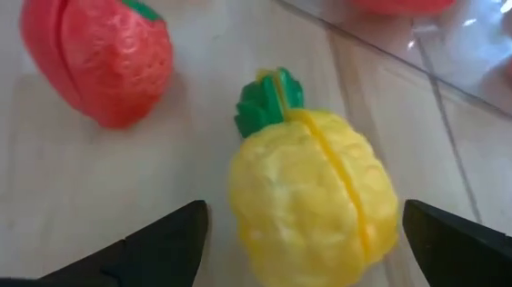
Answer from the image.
If I tell a helper to swap the red strawberry near (96, 59) with the yellow pineapple, in which direction would they carry the red strawberry near (96, 59) across the image, right or left?
right
When the yellow pineapple is pulled away from the red strawberry near (96, 59), which side of the yellow pineapple goes last, right or left?
left
